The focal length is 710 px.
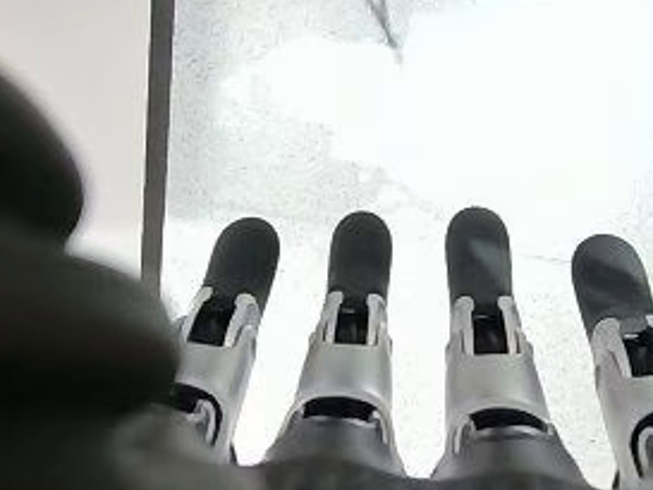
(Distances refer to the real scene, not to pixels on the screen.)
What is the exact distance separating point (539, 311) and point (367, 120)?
195mm

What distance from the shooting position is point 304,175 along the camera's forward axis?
531 millimetres

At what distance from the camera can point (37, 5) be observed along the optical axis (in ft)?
1.112

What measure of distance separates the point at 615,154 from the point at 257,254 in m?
0.427

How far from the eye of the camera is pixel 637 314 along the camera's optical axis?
0.109 meters

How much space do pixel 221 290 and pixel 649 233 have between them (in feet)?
1.509

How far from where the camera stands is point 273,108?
1.708 ft

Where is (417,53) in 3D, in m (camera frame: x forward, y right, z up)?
(0.495, 0.064, 0.133)

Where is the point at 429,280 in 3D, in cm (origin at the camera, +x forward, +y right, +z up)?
(54.1, 8.0, -2.8)

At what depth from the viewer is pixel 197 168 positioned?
54.3cm

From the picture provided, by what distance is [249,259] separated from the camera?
12.9 cm

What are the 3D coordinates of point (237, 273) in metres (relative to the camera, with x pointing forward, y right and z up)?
(0.123, -0.015, -0.005)

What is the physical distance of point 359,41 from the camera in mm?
498

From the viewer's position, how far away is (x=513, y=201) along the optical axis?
0.515 meters

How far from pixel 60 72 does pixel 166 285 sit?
241mm

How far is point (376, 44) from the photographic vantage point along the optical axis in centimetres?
49.7

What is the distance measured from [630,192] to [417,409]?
0.235m
